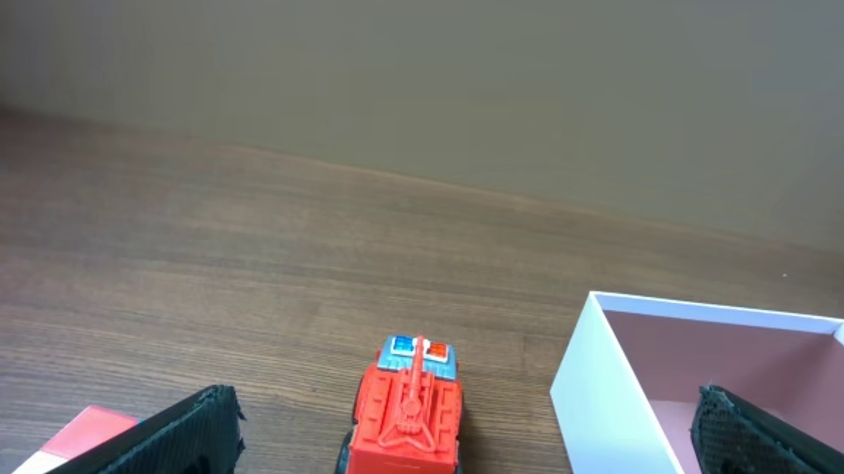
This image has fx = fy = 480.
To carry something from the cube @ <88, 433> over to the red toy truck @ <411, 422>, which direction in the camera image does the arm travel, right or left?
Right.
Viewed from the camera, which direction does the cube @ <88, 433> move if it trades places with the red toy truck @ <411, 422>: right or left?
Right.
